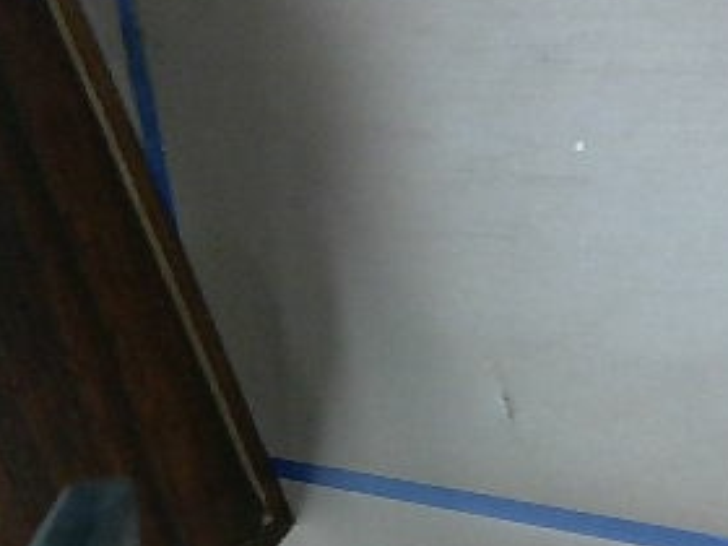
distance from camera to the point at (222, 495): 18.4 in.
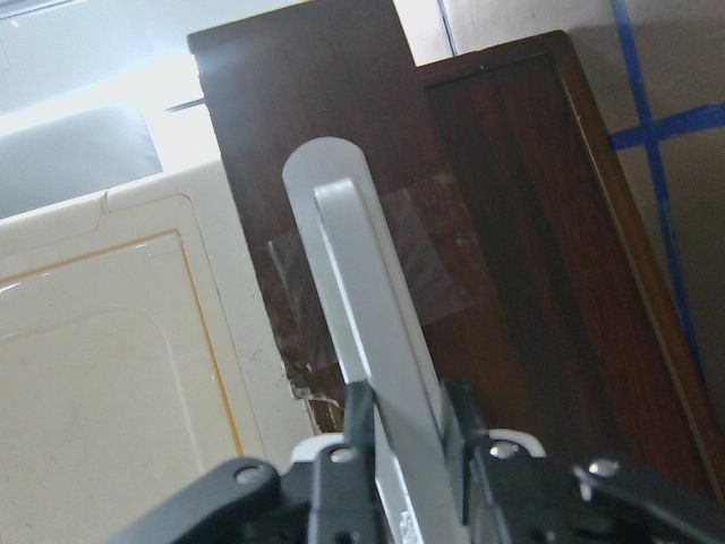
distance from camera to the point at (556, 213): 11.3 in.
